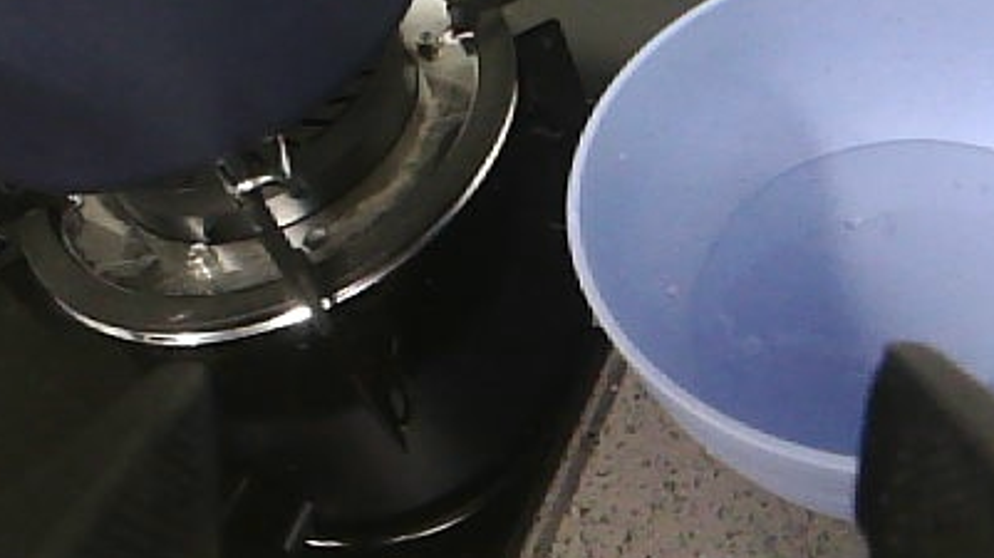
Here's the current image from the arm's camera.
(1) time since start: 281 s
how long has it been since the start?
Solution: 281 seconds
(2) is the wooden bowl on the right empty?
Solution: the bowl on the right looks empty, but it's smooth plastic-looking rather than wooden.
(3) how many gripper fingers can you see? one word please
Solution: two
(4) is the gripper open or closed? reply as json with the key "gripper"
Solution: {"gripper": "open"}
(5) If I wanted my jaws lined up with the periwinkle bowl near (938, 214), how far would I slide sideways in inches? No need to be exact. Count right as positive.
Solution: 4
